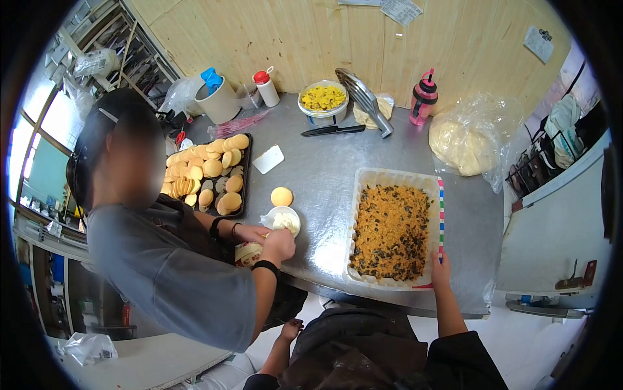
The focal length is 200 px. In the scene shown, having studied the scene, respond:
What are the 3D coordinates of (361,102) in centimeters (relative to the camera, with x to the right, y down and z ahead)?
(19.3, -36.5, 73.3)

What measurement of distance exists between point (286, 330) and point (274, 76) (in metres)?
1.057

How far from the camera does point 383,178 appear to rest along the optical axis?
62.5cm

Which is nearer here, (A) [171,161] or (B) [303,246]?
(B) [303,246]

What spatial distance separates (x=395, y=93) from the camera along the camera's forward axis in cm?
72.2

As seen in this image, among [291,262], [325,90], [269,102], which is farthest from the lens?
[269,102]

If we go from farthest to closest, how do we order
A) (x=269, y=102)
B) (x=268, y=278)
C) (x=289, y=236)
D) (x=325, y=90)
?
(x=269, y=102)
(x=325, y=90)
(x=289, y=236)
(x=268, y=278)

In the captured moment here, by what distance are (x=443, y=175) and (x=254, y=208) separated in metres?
0.743

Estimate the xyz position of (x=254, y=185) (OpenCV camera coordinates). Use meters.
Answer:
(-0.234, -0.032, 0.780)

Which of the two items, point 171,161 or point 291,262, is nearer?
point 291,262

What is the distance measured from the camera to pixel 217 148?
82.8cm

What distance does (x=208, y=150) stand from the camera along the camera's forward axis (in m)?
0.842

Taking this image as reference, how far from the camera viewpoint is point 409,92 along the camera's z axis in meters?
0.680

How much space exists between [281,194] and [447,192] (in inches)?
24.45

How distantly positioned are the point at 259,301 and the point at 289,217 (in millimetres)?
384

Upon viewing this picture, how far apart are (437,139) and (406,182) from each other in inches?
9.41

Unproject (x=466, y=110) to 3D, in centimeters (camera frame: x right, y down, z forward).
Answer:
(54.5, -29.4, 50.8)

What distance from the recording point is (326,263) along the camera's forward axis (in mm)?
643

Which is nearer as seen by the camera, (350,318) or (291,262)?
(350,318)

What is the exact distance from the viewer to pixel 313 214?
69.4 centimetres

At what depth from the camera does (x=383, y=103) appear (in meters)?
0.736

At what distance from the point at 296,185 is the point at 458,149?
0.642 meters

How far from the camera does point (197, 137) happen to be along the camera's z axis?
0.954 metres
